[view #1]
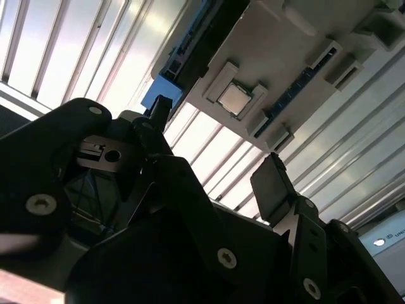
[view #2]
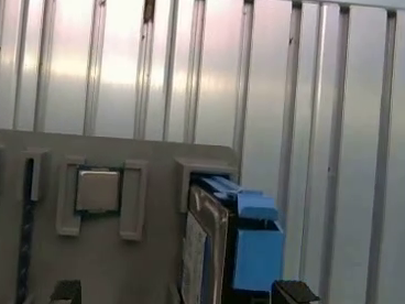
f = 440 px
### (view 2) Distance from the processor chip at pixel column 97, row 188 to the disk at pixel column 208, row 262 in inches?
5.1 inches

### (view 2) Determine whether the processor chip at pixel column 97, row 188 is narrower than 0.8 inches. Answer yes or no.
No

